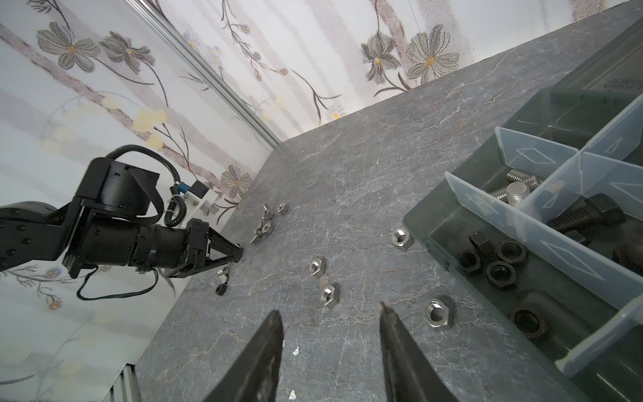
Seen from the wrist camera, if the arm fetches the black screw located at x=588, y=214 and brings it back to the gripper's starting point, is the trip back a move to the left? Yes.
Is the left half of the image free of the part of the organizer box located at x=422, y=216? Yes.
